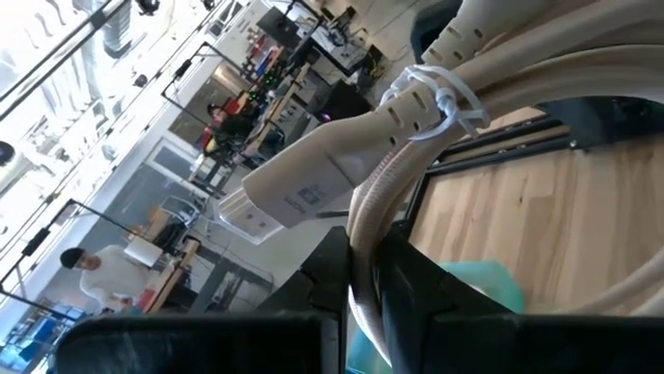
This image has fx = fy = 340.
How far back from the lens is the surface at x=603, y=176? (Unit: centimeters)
47.2

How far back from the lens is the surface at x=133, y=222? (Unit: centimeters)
408.3

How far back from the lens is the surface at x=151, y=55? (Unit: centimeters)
417.1

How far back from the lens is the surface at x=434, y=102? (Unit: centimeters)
7.2

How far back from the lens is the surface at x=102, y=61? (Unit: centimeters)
376.9

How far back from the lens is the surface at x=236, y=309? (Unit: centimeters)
306.3

